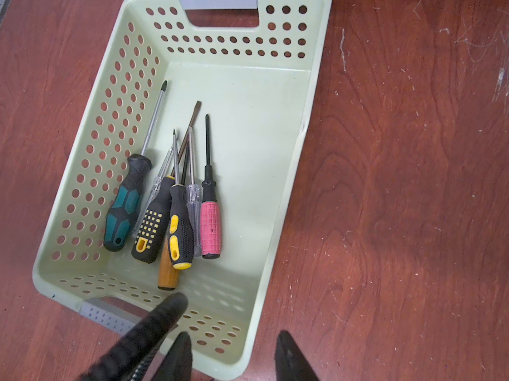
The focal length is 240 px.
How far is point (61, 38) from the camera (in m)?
0.399
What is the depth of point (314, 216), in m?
0.244
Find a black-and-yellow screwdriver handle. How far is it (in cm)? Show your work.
Pixel: (181, 236)
Edges: (181, 185), (181, 269)
Size in the image = 269 - 185 = 84 px
True size ≈ 8.4 cm
Depth = focal length × true size / size in the image = 240 × 8.4 / 84 = 24.0 cm
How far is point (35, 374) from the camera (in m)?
0.296
